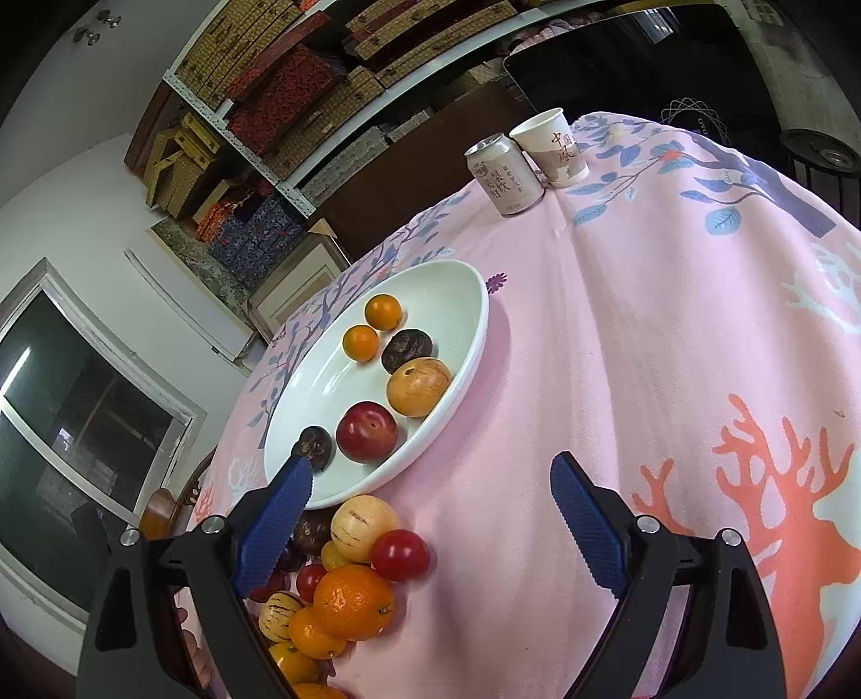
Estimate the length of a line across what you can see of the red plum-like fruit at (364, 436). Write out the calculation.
True size: about 4.2 cm
Endpoints: (345, 456), (390, 411)
Apparent size = sqrt((390 - 345)^2 + (456 - 411)^2) = 64 px
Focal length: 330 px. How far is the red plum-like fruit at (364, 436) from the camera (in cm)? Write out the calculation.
Depth = focal length * true size / apparent size = 330 * 4.2 / 64 = 21.7 cm
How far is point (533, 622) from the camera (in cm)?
10.4
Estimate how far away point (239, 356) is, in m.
1.425
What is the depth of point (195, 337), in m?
1.244
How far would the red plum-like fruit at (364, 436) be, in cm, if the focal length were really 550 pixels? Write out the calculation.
Depth = focal length * true size / apparent size = 550 * 4.2 / 64 = 36.1 cm
